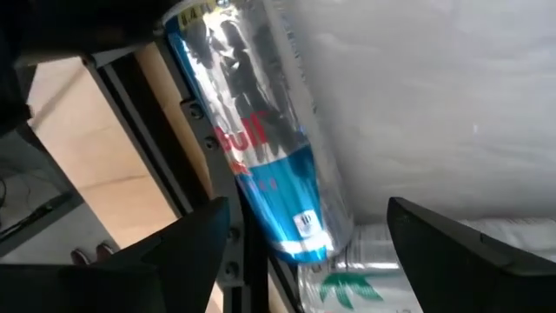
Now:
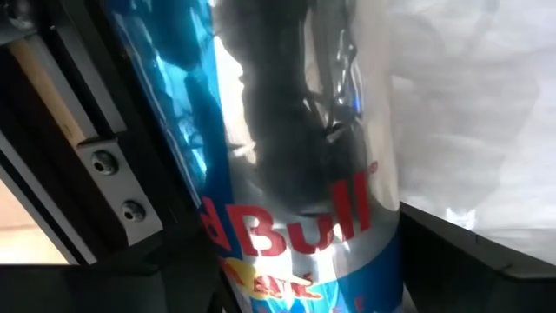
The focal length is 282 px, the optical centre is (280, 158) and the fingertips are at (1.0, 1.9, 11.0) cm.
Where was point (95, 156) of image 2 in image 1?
[191, 107]
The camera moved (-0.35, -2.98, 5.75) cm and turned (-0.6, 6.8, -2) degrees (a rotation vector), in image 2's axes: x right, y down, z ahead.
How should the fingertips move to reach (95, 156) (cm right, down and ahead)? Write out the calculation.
Match in image 1: (191, 107)
Lens distortion: small
Without the rotation = (191, 107) rotated by (0.6, -6.8, 2) degrees = (154, 98)
Parallax in x = 154 - 95 = 59 px
Pixels from centre = 154 - 280 = -126 px
Depth = (focal length * move right - pixels from centre * move ahead) / parallax = (282 * (-0.35) - (-126) * 5.75) / 59 = (-98.7 - (-724.5)) / 59 = 625.8 / 59 = 10.6 cm
Right of the camera = (x - centre x) * depth / focal length = (95 - 280) * 10.6 / 282 = -7.0 cm
Down from the camera = (y - centre y) * depth / focal length = (156 - 158) * 10.6 / 282 = -0.1 cm
From the fingertips = (right, down, depth) - fingertips = (-7.0, -0.1, 10.6) - (1.0, 1.9, 11.0) = (-8.0, -2.0, -0.4) cm
Between the fingers? no
